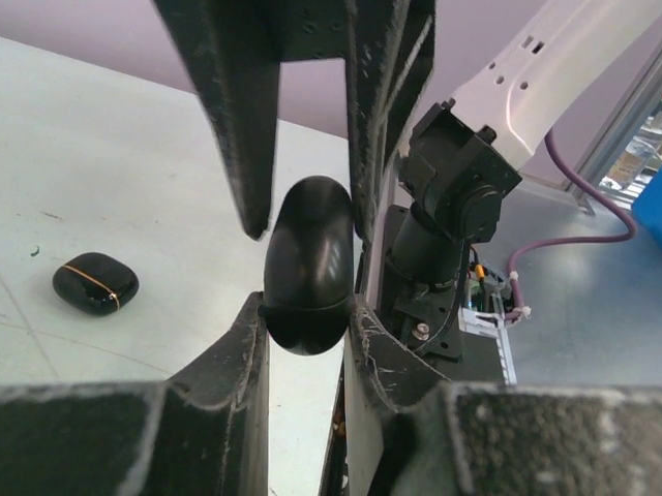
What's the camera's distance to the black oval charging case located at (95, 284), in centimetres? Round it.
30
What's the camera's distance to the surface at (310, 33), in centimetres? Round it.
17
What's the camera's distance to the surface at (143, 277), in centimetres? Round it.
35
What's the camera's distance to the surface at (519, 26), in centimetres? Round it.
57
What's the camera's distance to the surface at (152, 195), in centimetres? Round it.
43
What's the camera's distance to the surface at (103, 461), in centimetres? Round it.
3
